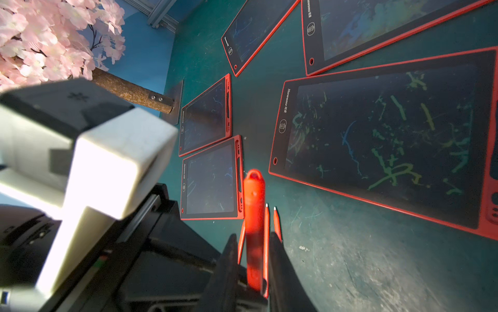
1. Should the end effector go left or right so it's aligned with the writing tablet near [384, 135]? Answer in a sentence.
I'm going with right.
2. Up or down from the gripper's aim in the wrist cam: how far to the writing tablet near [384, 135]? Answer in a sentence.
Moving 1.3 cm up aligns it.
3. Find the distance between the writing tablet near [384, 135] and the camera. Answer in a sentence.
It's roughly 18.8 cm from the lens.
